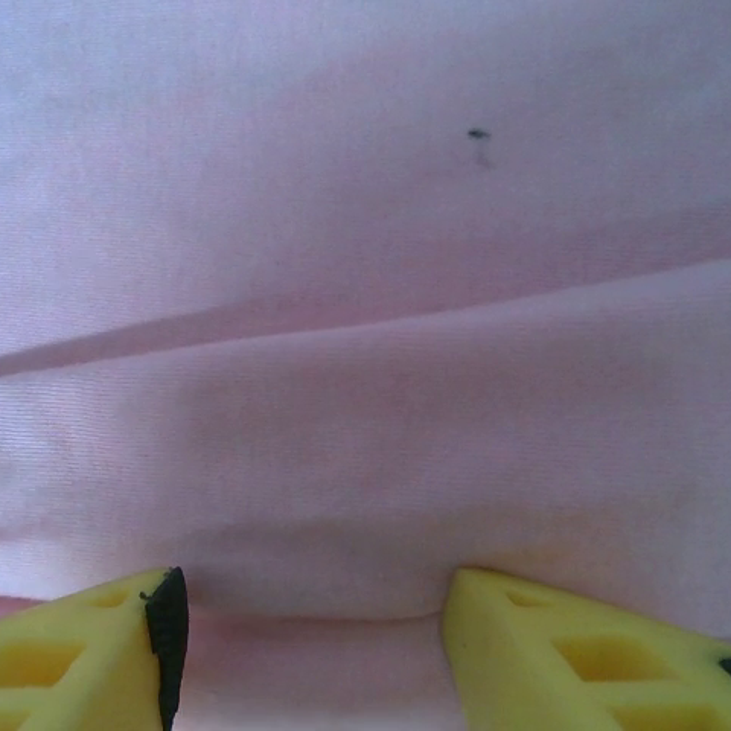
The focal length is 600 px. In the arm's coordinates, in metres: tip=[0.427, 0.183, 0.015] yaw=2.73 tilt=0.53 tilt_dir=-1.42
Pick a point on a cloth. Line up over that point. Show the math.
Cloth: pixel (316, 305)
Where the gripper would land: (324, 591)
Gap right in the image ≈ -0.002 m
Gap up in the image ≈ 0.046 m
Image right, in the arm's axes = (cos(yaw), sin(yaw)) = (cos(2.73), sin(2.73)) = (-0.916, 0.400)
Image up, in the arm's axes = (-sin(yaw), cos(yaw)) = (-0.400, -0.916)
Move = gap right × image right + gap up × image up = -0.002 × (-0.916, 0.400) + 0.046 × (-0.400, -0.916) = (-0.017, -0.043) m
Goal = tip + move = (0.427, 0.183) + (-0.017, -0.043) = (0.410, 0.140) m
Distance to move = √((-0.017)² + (-0.043)²) = 0.046 m
Lined up before the move (within 0.02 m)? 0.046 ≥ 0.02, so no
